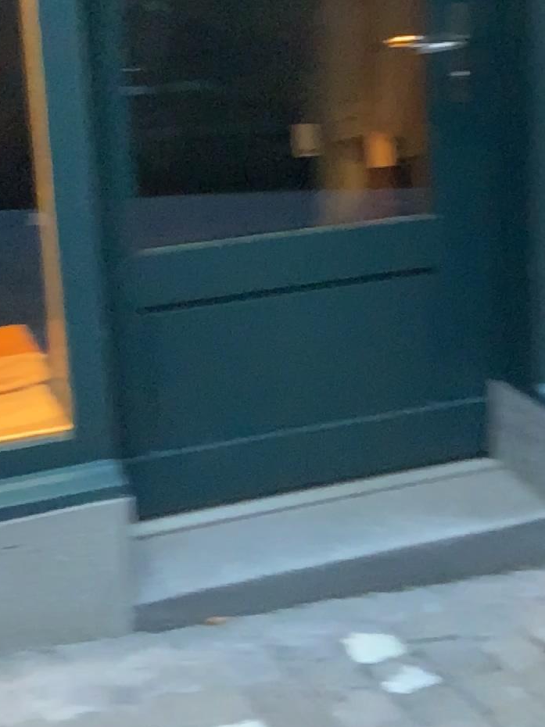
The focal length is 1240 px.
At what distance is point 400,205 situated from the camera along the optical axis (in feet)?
8.95

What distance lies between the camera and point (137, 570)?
2.46m

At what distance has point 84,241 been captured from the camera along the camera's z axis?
88.0 inches

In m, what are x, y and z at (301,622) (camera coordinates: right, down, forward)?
(0.05, 0.48, 2.42)

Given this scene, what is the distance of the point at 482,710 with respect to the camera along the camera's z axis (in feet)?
7.10

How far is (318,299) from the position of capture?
104 inches

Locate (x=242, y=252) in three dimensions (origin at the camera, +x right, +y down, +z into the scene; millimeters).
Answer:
(-61, -226, 2547)

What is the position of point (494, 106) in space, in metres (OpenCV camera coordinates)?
(0.47, -0.54, 2.62)

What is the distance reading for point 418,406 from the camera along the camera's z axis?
9.12ft

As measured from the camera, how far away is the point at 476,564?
260cm

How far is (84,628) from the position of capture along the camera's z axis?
2.34m

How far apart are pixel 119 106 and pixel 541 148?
2.88 feet

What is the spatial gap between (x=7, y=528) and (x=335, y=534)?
27.1 inches

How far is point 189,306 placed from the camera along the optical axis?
8.34 ft
